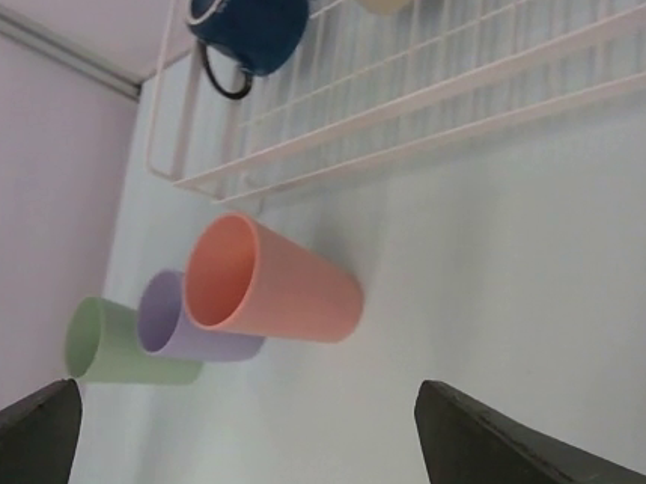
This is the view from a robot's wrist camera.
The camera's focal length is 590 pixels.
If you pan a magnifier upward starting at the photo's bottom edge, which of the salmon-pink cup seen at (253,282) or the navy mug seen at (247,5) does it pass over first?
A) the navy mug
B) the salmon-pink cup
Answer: B
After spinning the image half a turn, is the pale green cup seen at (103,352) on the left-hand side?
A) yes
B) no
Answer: B
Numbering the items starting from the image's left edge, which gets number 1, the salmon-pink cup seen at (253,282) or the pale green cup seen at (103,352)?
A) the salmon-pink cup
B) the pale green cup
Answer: B
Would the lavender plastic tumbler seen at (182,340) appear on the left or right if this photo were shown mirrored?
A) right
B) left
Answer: A
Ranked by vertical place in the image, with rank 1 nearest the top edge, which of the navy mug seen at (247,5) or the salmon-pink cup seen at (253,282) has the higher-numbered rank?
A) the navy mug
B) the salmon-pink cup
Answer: B
